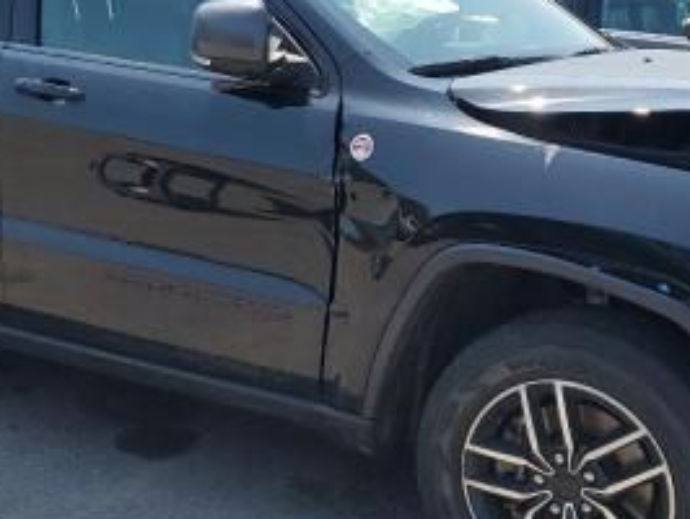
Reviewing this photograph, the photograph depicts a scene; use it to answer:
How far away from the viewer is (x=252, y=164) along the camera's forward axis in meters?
3.49

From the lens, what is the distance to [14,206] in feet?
13.1

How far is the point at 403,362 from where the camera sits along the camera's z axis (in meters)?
3.41

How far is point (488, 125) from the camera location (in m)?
3.21

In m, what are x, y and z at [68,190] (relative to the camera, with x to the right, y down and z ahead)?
(-0.83, -0.21, 3.86)

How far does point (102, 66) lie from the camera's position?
381cm

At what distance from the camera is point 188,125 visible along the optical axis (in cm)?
360

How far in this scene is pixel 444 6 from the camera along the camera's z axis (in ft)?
12.9

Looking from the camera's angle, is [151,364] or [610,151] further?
[151,364]

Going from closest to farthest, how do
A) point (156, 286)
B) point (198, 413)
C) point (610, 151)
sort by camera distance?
point (610, 151)
point (156, 286)
point (198, 413)

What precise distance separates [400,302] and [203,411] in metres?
1.65

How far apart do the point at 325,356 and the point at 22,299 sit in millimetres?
1155

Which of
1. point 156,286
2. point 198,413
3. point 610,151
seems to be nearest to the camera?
point 610,151

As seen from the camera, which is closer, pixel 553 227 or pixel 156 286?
pixel 553 227

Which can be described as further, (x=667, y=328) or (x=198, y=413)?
(x=198, y=413)

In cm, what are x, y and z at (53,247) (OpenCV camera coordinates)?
(-90, -4, 393)

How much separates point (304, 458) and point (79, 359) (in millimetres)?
852

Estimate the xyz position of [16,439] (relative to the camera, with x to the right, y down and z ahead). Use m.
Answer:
(-1.14, 0.63, 4.44)

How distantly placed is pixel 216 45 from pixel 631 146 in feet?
3.55

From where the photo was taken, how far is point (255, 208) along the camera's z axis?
350 centimetres

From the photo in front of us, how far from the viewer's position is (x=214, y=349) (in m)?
3.67

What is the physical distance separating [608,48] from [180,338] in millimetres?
1688

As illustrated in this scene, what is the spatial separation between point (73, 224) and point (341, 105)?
3.26ft
